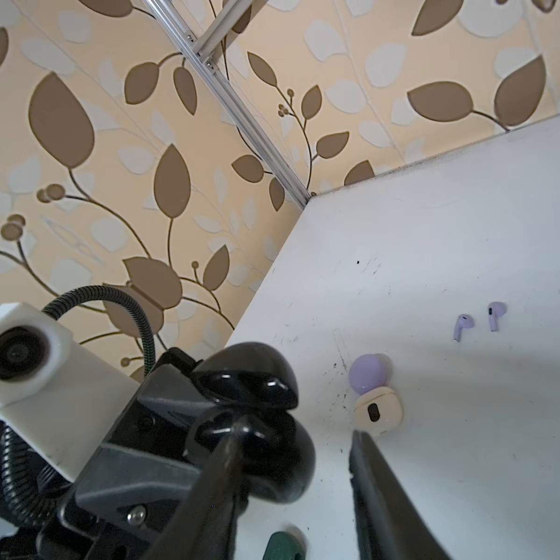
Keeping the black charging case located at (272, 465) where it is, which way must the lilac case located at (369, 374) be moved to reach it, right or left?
left
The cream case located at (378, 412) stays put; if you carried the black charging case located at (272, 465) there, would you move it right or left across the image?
right
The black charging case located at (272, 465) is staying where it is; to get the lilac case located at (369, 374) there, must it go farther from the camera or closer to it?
closer
